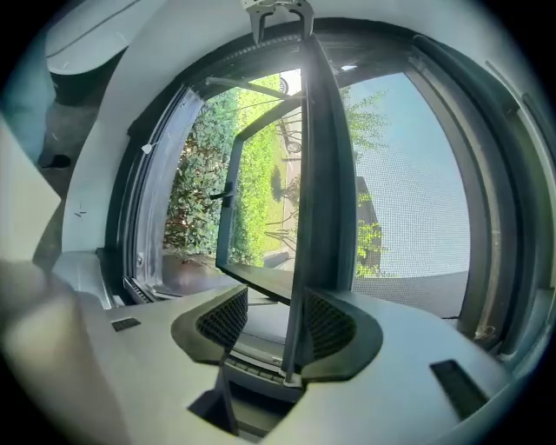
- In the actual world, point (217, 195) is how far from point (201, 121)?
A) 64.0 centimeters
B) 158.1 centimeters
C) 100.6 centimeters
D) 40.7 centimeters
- D
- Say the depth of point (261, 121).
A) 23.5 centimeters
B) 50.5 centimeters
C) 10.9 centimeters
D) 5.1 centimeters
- B
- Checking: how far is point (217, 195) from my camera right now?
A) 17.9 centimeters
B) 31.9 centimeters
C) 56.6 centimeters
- C
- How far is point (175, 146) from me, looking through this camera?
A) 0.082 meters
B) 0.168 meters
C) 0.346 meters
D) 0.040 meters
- C
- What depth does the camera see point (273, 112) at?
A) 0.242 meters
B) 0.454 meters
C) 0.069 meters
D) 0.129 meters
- B
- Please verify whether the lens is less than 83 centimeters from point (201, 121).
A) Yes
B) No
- A
